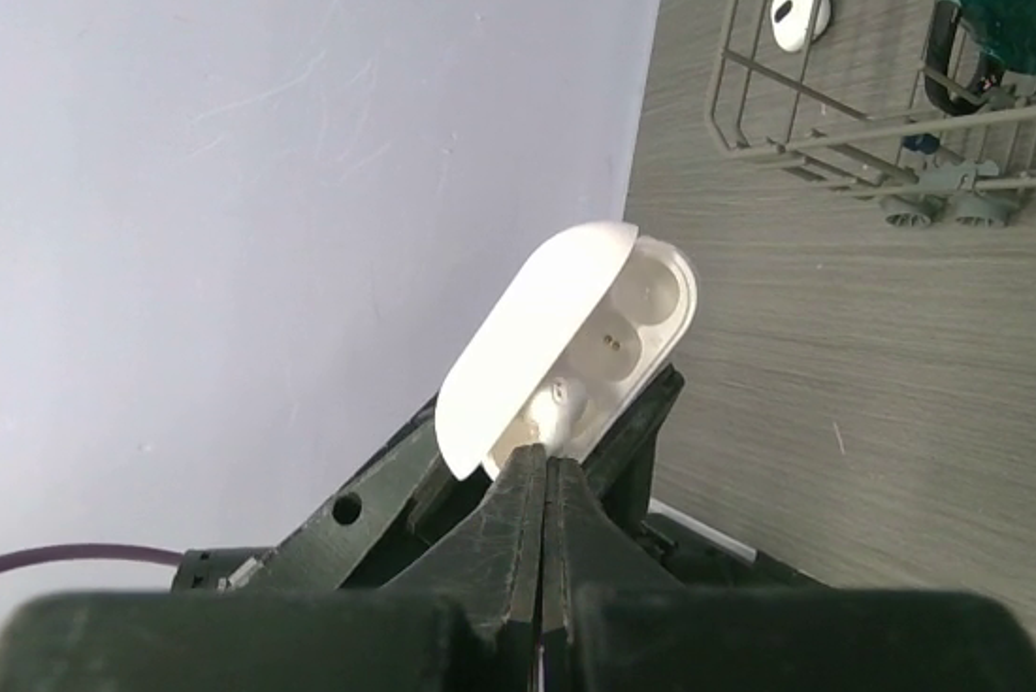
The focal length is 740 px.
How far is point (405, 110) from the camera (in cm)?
70.3
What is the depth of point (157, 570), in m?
0.674
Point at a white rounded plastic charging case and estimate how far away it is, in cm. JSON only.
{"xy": [566, 334], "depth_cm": 14.4}
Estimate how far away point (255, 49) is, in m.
0.635
